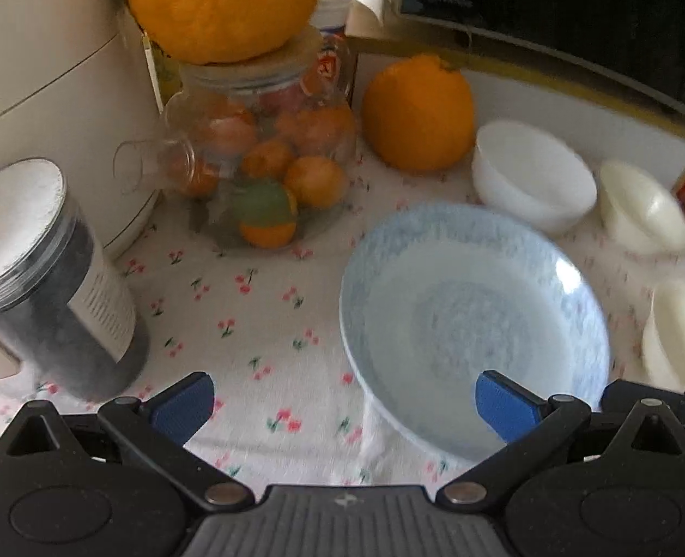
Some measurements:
<question>how far behind the spot at 25,324, depth-wise, is the spot at 485,431? In millimetres, please.</question>
<answer>75</answer>
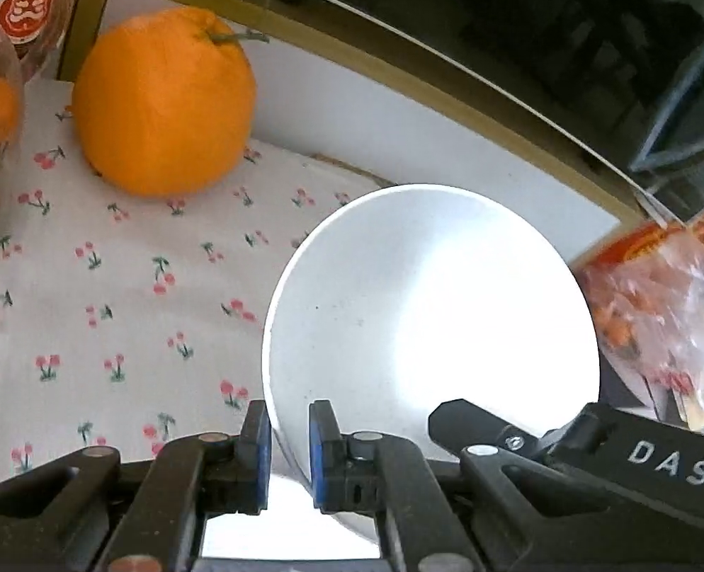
<question>how far behind the spot at 362,389, depth-wise, is the spot at 351,78? In millimetres, please.</question>
<answer>148</answer>
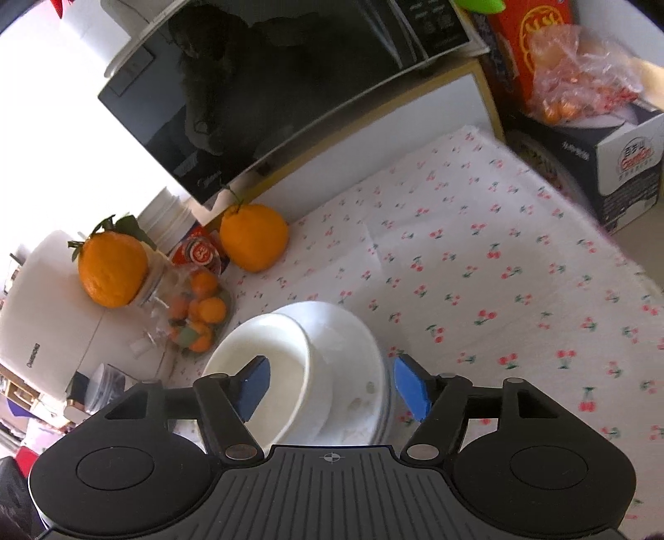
<question>how far behind the spot at 296,368, depth-wise, is the spot at 156,319? In millimetres, please.</question>
<answer>133</answer>
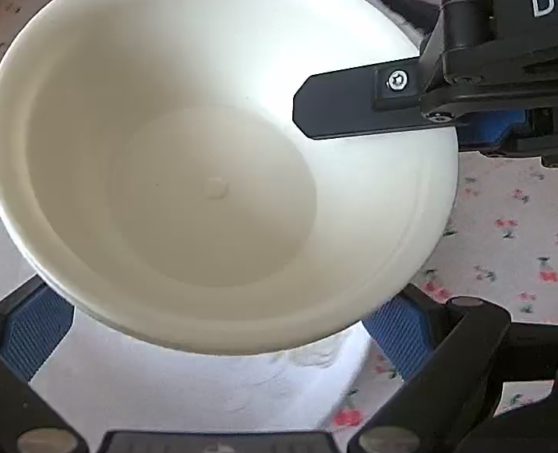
<question>how far behind the spot at 523,417, depth-wise, is the spot at 505,327? In millimetres, please.</question>
<answer>29</answer>
